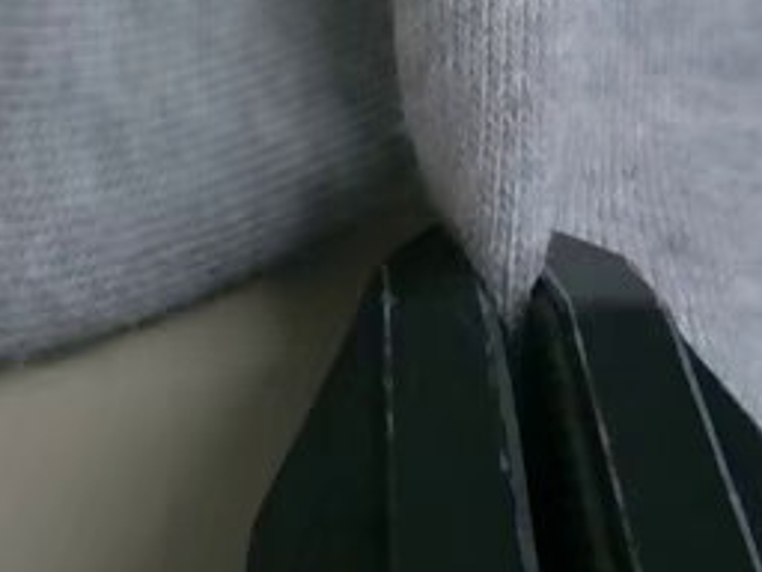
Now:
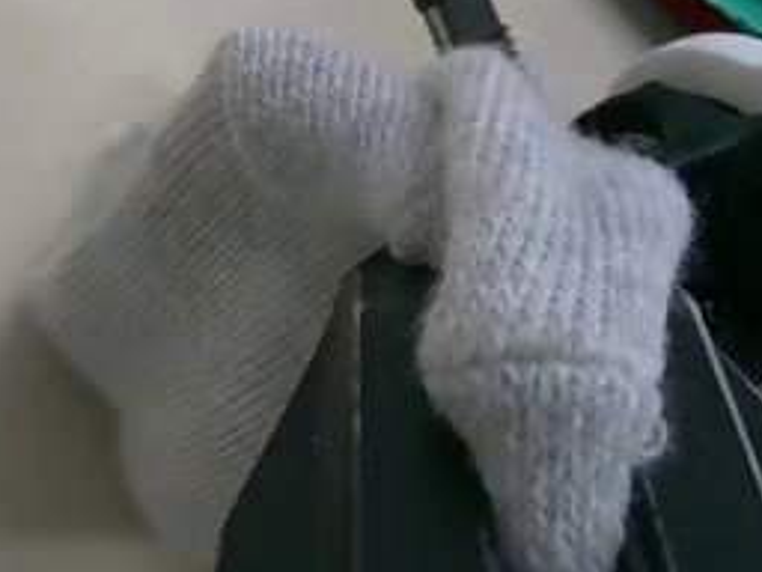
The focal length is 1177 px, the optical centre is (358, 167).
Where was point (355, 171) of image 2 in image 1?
moved
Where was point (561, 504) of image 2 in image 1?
moved
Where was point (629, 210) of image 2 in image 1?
moved
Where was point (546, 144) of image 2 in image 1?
moved
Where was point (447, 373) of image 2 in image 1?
moved
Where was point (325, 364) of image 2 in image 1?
on the gripper
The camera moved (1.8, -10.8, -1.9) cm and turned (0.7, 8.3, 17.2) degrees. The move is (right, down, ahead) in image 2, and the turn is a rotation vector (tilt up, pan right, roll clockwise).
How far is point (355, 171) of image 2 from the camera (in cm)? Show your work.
Same point in image 1: it moved, so can't triangulate
Depth by eye ~ 9.5 cm
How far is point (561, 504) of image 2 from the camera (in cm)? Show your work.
Same point in image 1: it moved, so can't triangulate
Depth by eye ~ 6.0 cm
